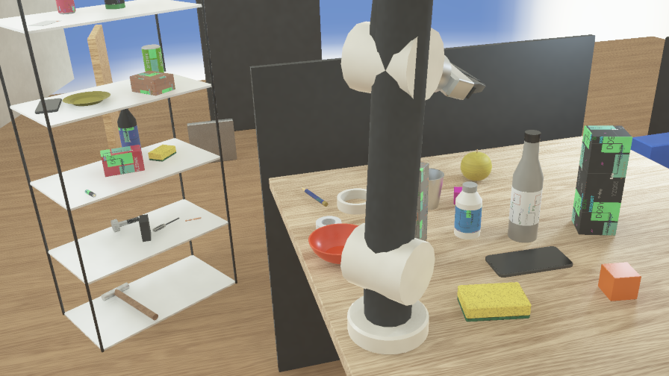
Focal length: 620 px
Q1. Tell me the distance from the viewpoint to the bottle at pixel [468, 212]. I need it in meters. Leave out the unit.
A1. 1.27

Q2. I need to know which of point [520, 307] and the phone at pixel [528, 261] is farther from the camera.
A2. phone at pixel [528, 261]

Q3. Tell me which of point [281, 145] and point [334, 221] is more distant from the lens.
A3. point [281, 145]

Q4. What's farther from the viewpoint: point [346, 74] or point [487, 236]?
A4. point [487, 236]

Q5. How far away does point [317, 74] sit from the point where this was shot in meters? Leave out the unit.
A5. 1.65

